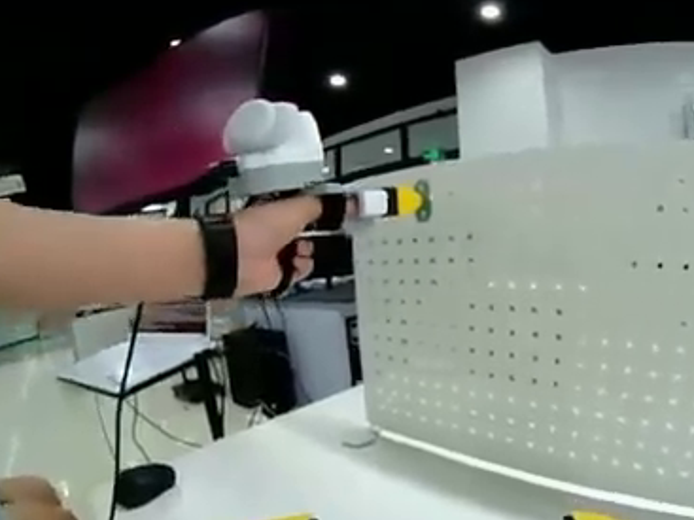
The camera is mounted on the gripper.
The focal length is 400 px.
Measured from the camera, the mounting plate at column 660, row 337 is 0.3 meters away.
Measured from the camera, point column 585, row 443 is 0.3 meters away.
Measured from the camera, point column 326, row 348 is 2.4 meters away.
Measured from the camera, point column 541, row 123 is 2.4 meters away.
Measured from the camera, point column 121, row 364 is 0.7 meters away.
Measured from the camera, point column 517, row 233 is 0.4 meters away.
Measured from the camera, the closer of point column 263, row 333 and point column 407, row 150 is point column 263, row 333.
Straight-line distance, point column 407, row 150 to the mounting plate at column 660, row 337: 4.1 meters.
